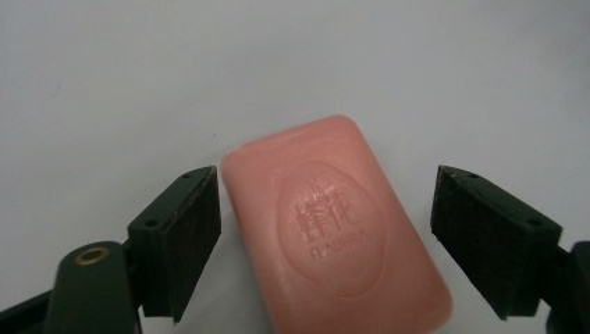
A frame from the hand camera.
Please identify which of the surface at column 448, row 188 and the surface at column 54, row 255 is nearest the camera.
Of the surface at column 448, row 188 and the surface at column 54, row 255, the shallower in depth is the surface at column 448, row 188.
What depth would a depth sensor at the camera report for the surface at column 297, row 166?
The surface at column 297, row 166 has a depth from the camera of 101 millimeters.
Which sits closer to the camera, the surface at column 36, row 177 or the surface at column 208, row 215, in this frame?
Looking at the surface at column 36, row 177 and the surface at column 208, row 215, the camera sits closer to the surface at column 208, row 215.
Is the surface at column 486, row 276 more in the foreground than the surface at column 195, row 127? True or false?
True
